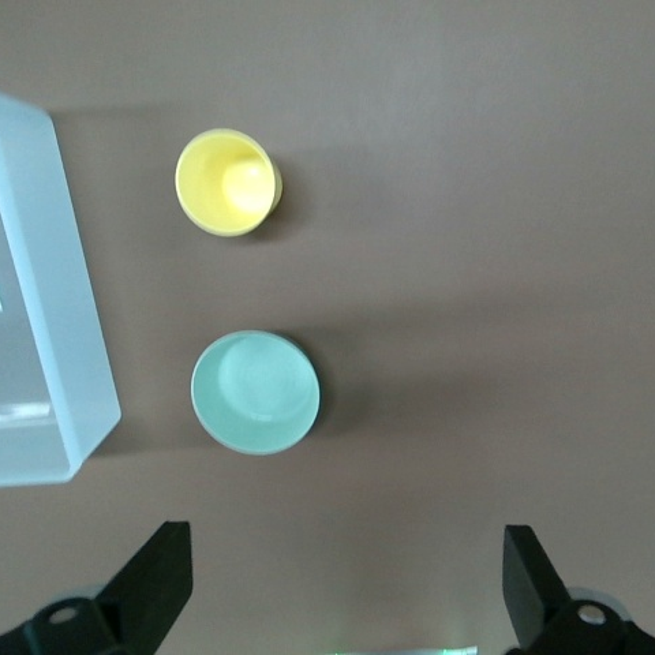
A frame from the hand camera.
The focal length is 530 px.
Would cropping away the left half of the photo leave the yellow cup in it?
No
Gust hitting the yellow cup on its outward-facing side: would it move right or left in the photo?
Right
